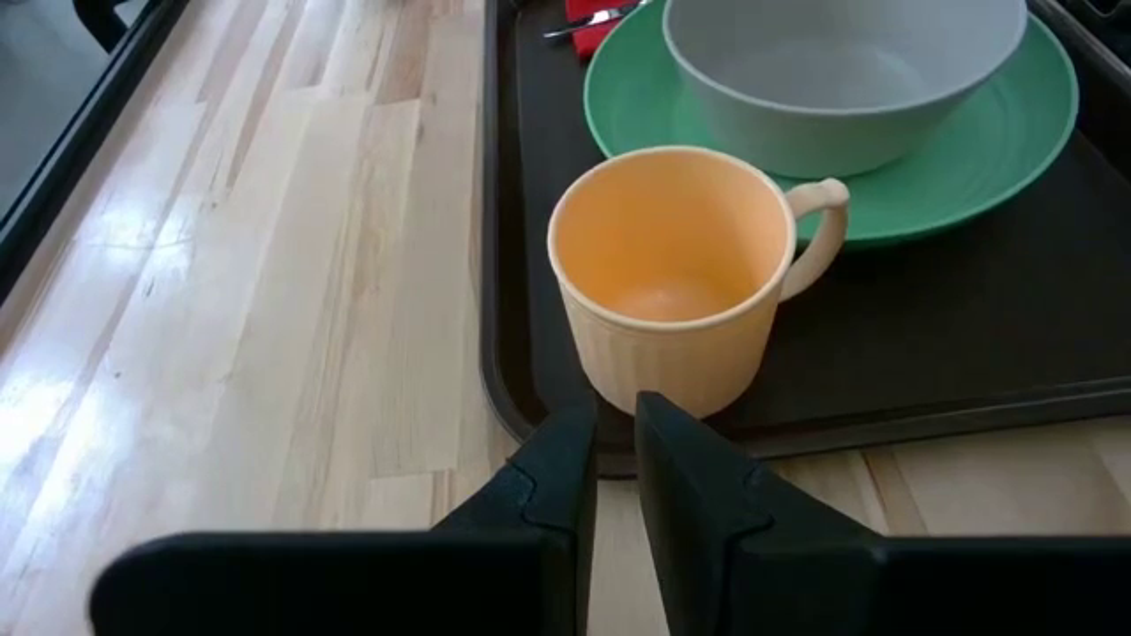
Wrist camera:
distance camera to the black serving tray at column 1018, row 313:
25.7 centimeters
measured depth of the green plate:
29.1 centimeters
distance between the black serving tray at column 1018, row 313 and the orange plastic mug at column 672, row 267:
15.9 centimeters
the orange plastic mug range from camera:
26.0 centimeters
